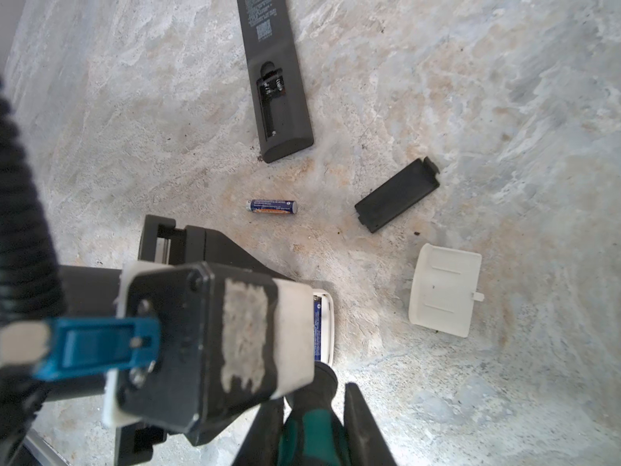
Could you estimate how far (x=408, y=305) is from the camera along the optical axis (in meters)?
0.172

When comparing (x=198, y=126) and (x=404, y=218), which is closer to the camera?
(x=404, y=218)

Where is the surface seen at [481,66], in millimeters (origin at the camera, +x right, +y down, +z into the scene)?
(116, -104, 186)

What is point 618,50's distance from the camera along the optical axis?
162mm

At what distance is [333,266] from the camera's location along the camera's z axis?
0.636ft

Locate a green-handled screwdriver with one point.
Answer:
(311,438)

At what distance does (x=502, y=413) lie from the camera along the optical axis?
0.476ft

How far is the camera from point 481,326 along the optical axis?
0.157m

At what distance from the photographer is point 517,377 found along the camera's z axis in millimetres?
146

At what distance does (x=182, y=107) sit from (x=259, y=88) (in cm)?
10.5

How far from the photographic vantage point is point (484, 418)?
147mm

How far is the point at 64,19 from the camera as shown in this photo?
1.279 ft

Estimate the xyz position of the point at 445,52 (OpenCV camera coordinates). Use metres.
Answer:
(0.096, -0.119, 0.196)

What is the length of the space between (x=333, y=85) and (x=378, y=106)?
0.143 ft

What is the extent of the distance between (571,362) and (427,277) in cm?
8.2

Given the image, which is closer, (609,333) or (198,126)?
(609,333)

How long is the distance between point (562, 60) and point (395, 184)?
0.118 metres
